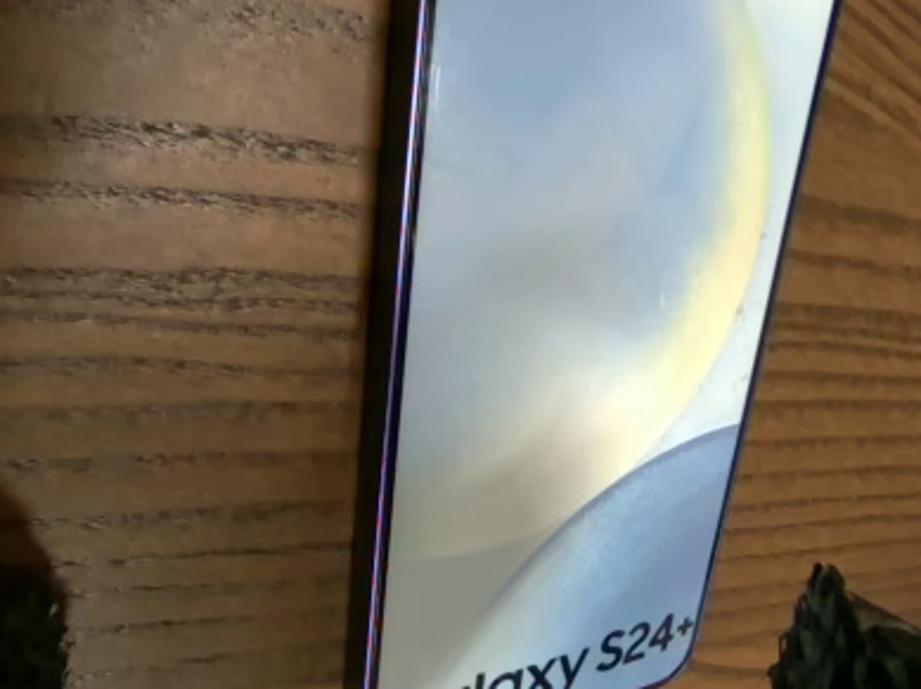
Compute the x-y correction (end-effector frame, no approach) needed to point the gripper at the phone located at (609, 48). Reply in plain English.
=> Shift it 2.4 centimetres right and 6.3 centimetres up.
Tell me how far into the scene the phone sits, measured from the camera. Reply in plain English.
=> It's about 10.3 centimetres away.
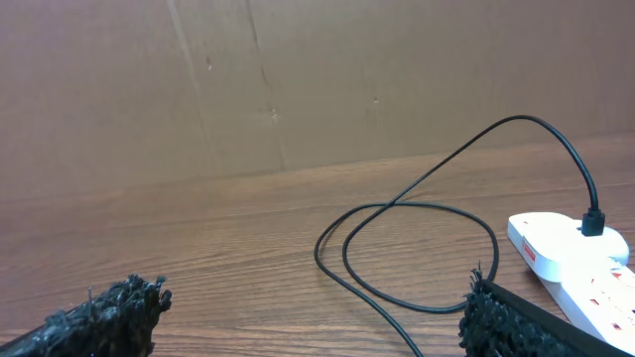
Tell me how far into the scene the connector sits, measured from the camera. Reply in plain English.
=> It's about 26.4 centimetres away.
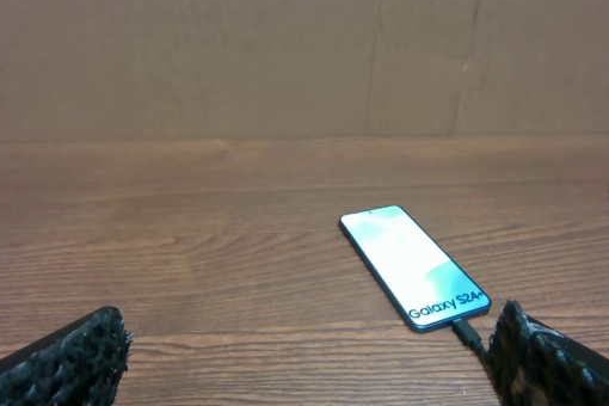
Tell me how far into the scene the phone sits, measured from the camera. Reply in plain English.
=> It's about 32.2 centimetres away.
